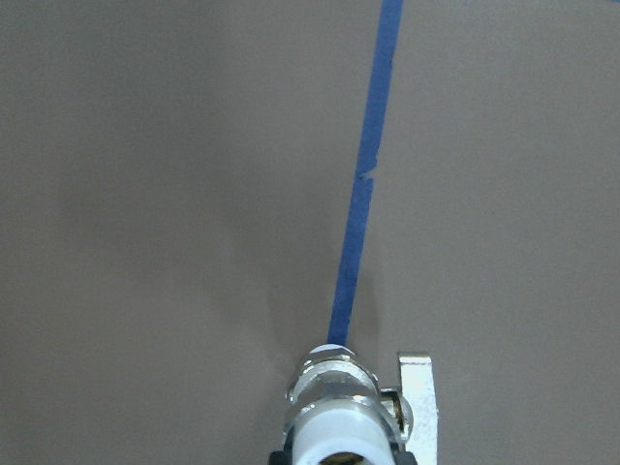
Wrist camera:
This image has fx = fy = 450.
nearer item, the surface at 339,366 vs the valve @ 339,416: valve @ 339,416
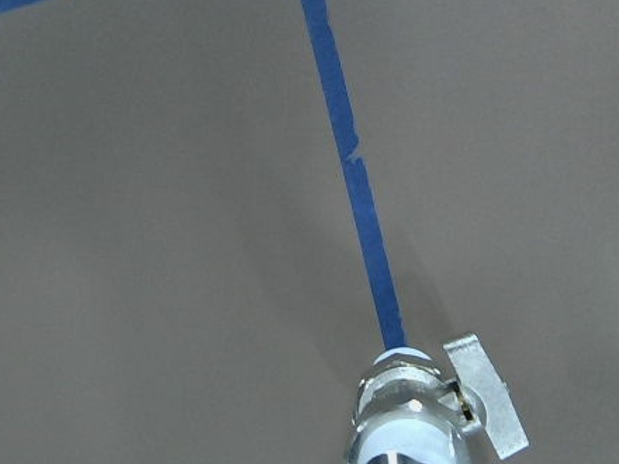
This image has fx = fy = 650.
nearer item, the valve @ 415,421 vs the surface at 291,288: valve @ 415,421
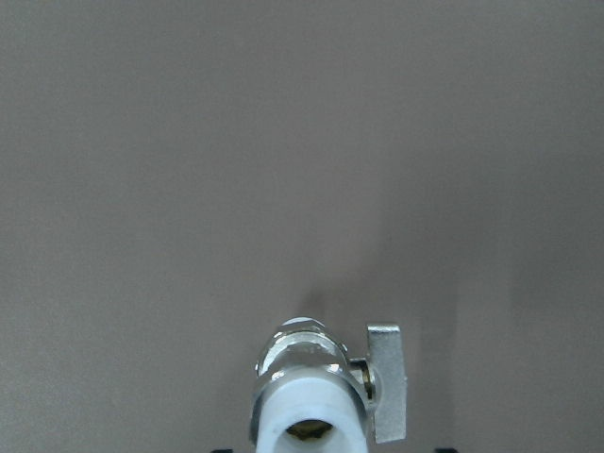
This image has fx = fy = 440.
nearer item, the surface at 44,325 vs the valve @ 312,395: valve @ 312,395
